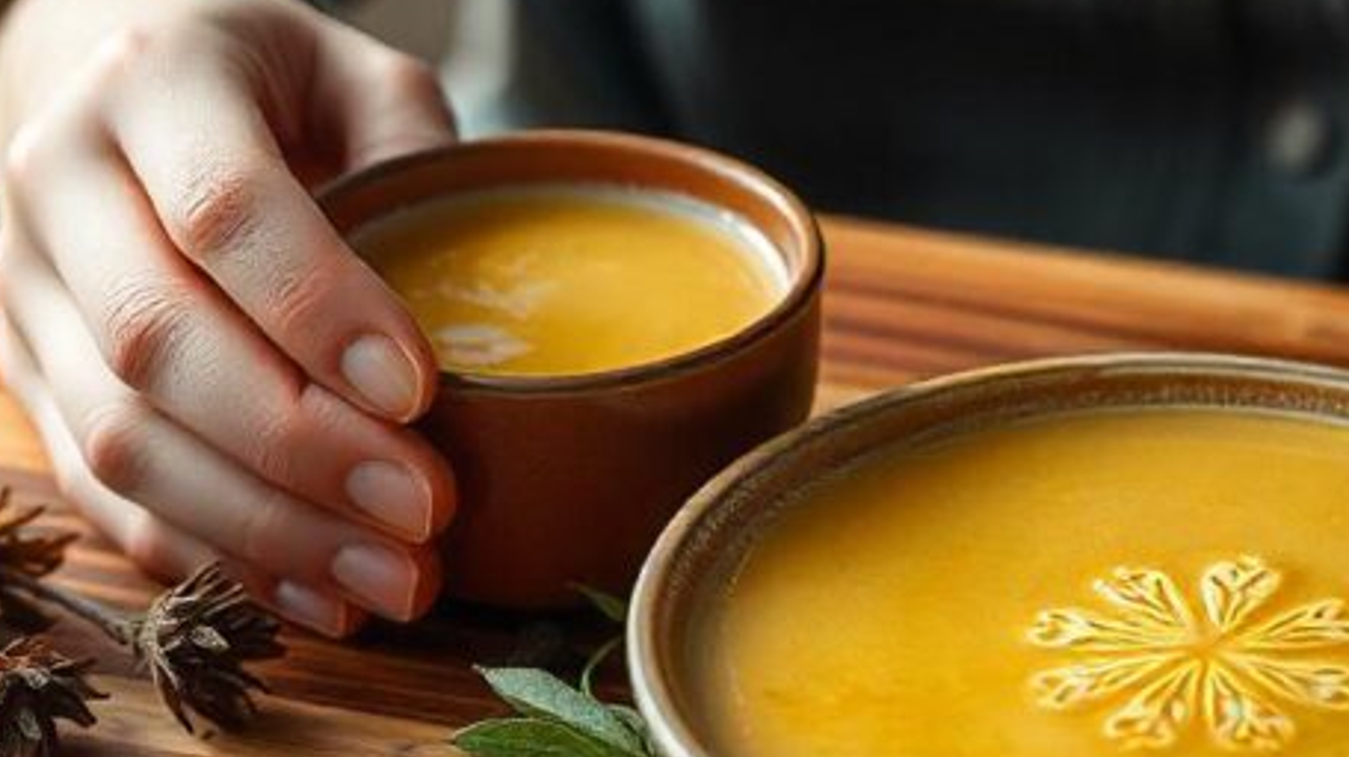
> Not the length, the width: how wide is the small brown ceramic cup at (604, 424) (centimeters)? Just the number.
8.4
